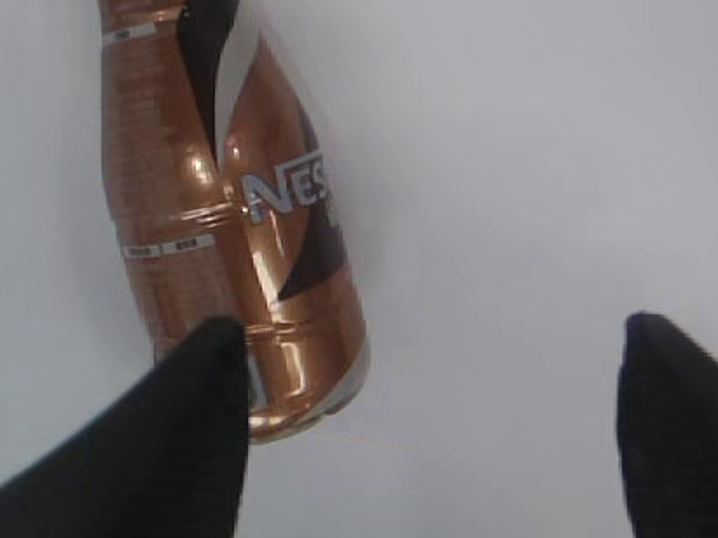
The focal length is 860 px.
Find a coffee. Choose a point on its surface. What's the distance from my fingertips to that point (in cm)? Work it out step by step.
Where the fingertips would meet: pixel (436, 377), depth ≈ 12.0 cm
Coffee: pixel (219, 172), depth ≈ 20.9 cm
Forward = object depth − fingertip depth = 20.9 − 12.0 = 8.9 cm
Right of the fingertips ≈ -5.1 cm
Down from the fingertips ≈ -2.7 cm
Distance = √(forward² + right² + down²) = √(8.9² + (-5.1)² + (-2.7)²) = 10.6 cm
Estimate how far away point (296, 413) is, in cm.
21.8
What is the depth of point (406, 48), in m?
0.270
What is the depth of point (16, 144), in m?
0.251
